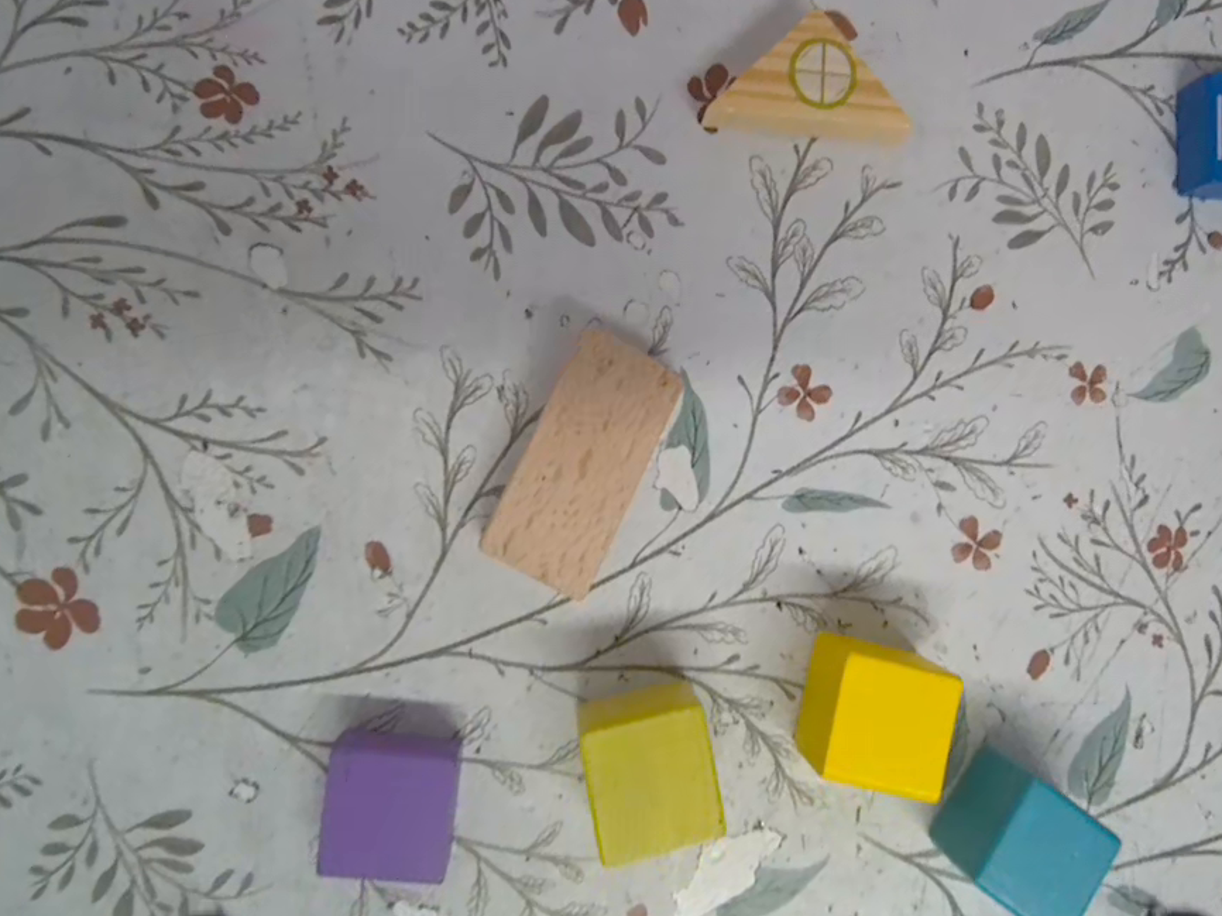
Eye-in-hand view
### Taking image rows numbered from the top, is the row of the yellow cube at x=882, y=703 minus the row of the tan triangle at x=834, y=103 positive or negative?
positive

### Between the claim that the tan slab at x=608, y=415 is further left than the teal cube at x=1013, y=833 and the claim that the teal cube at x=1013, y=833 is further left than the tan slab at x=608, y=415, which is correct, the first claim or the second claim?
the first claim

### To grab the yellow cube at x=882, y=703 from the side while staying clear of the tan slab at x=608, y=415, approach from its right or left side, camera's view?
right

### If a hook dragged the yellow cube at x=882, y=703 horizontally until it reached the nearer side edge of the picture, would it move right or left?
right

